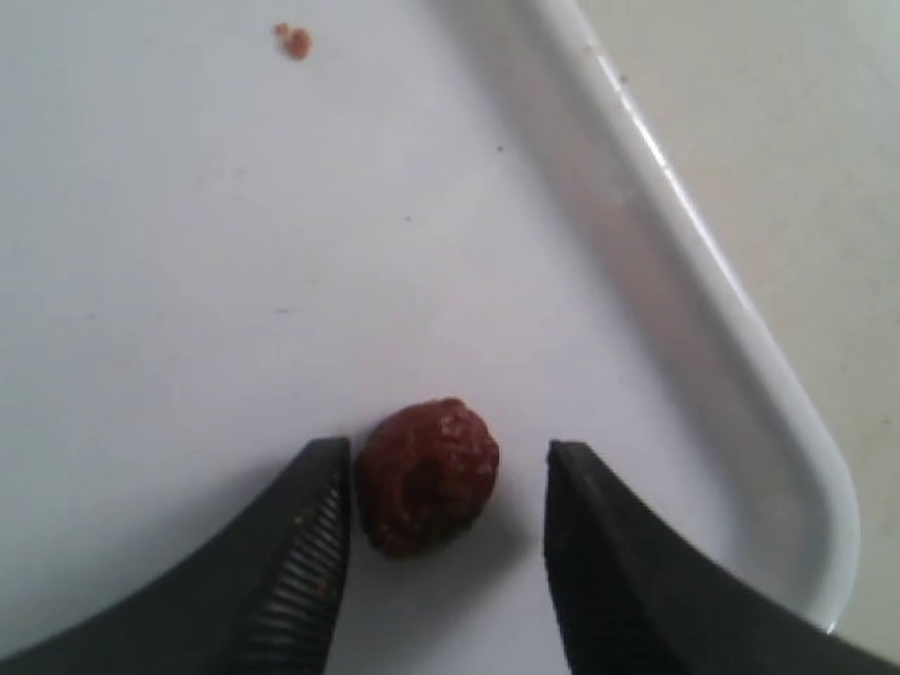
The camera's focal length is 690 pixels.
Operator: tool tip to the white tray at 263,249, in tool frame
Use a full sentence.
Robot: In gripper coordinates, the offset from the fingertips to the white tray at 263,249 is 0.035 meters to the left, 0.038 meters up and 0.019 meters forward.
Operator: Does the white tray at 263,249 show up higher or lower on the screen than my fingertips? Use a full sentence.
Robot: The white tray at 263,249 is higher in the photo.
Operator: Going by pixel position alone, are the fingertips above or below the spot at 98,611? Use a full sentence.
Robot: The fingertips appear above the spot at 98,611 in the picture.
